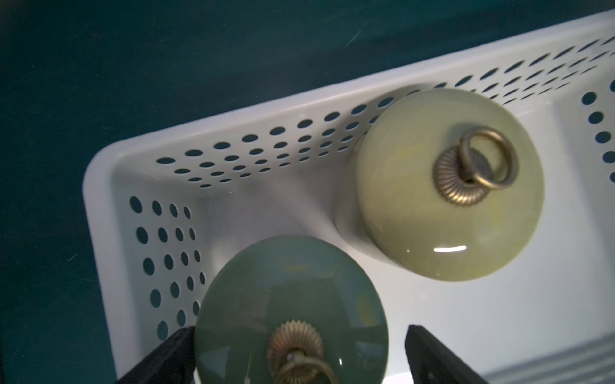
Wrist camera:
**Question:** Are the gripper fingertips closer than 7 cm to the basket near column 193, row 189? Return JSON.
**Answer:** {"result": false}

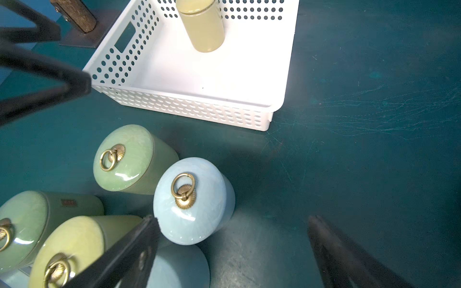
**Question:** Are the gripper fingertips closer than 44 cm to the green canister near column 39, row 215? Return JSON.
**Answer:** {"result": true}

